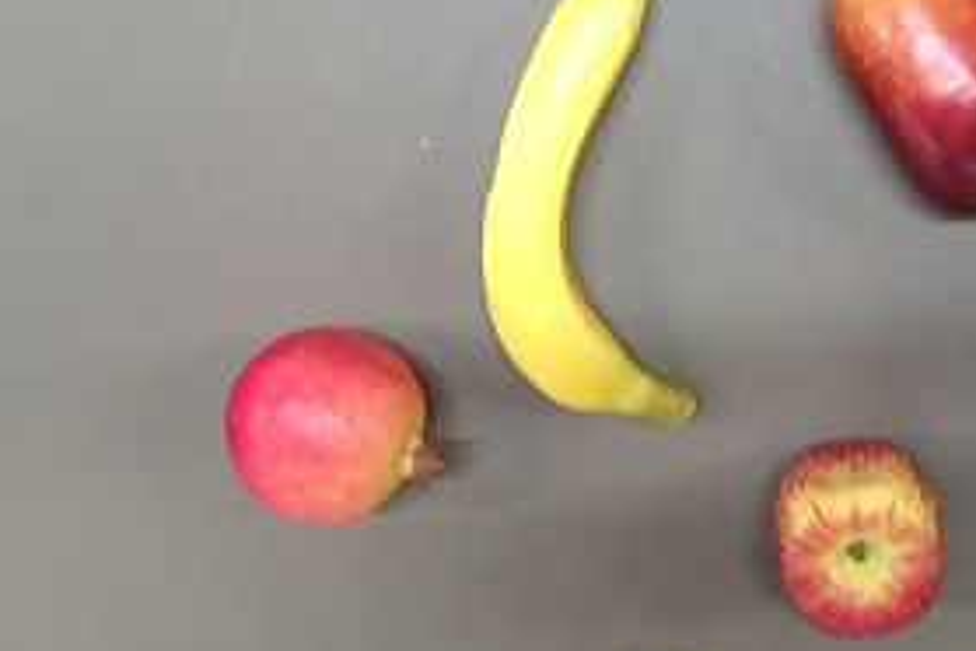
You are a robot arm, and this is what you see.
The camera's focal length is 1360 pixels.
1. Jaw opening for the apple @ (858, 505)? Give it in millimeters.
61 mm
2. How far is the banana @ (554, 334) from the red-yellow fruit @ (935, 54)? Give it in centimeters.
18.1 cm
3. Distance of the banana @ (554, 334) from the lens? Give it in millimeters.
535 mm
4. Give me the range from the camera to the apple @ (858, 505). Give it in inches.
19.9 in
